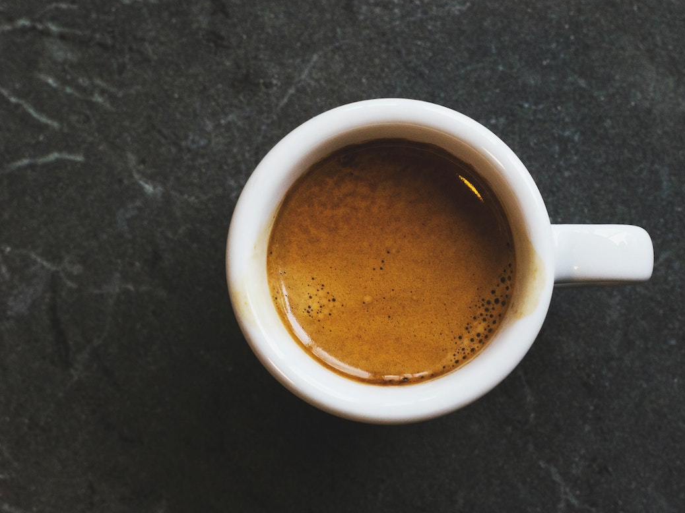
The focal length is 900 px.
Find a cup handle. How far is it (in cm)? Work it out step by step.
Location: (602, 254)
Edges: (555, 252), (653, 255)
Size in pixels = √((653 - 555)² + (255 - 252)²) = 98 px
Physical size ≈ 2.1 cm
Depth = focal length · physical size / size in pixels = 900 · 2.1 / 98 = 19.3 cm
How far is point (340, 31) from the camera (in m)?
0.230
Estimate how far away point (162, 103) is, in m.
0.229
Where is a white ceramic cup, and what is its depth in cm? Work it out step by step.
Location: (530, 247)
Edges: (229, 266), (650, 247)
Size in pixels = √((650 - 229)² + (266 - 247)²) = 421 px
Physical size ≈ 8.8 cm
Depth = focal length · physical size / size in pixels = 900 · 8.8 / 421 = 18.8 cm
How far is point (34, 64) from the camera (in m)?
0.230
